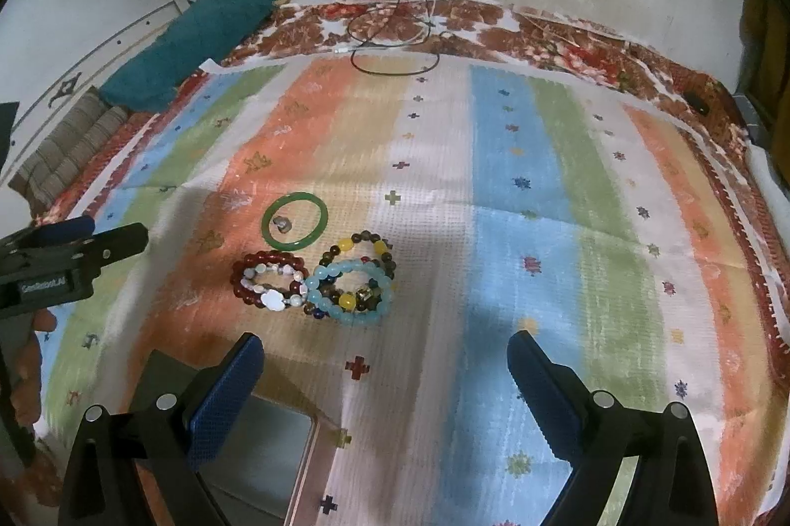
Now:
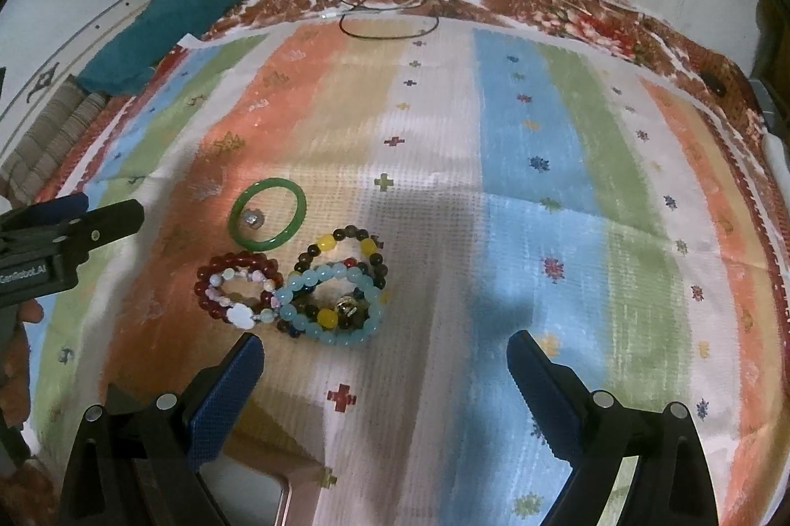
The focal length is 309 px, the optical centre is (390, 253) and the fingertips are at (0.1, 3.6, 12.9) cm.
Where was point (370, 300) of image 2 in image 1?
[383, 287]
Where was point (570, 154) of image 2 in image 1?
[549, 174]
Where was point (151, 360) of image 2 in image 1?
[183, 341]
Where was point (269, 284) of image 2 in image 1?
[298, 275]
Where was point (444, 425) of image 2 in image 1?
[443, 387]
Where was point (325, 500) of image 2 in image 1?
[340, 459]
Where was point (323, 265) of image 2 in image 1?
[343, 261]
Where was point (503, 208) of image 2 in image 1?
[489, 217]
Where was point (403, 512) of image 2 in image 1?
[409, 462]
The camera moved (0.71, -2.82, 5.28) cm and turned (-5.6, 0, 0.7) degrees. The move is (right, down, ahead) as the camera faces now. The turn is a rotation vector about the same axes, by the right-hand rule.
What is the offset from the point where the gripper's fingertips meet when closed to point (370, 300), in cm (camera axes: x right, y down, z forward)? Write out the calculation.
In image 1: (383, 287)
Lens distortion: small
With the camera's turn undone = (383, 287) rotated by (5.6, 0, -0.7) degrees = (383, 257)
Shift in y = 257 − 300 = -43 px
Pixels from centre = 257 − 253 = 4 px
Depth = (focal length × move down − pixels from centre × move ahead) / shift = (309 × (-2.82) − 4 × 5.28) / (-43) = (-871.38 − 21.12) / (-43) = -892.5 / (-43) = 20.8 cm
Right of the camera = (x − centre x) × depth / focal length = (370 − 390) × 20.8 / 309 = -1.3 cm
Down from the camera = (y − centre y) × depth / focal length = (300 − 253) × 20.8 / 309 = 3.2 cm
From the fingertips = (right, down, depth) − fingertips = (-1.3, 3.2, 20.8) − (0.1, 3.6, 12.9) = (-1.4, -0.4, 7.9) cm
Between the fingers? no
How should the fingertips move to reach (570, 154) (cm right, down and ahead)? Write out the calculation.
In image 1: (549, 174)
Lens distortion: too large to triangulate
Estimated depth ≈ 26.7 cm
Right of the camera ≈ 18.6 cm
Down from the camera ≈ -10.2 cm
From the fingertips = (right, down, depth) − fingertips = (18.6, -10.2, 26.7) − (0.1, 3.6, 12.9) = (18.5, -13.8, 13.8) cm
Between the fingers? no
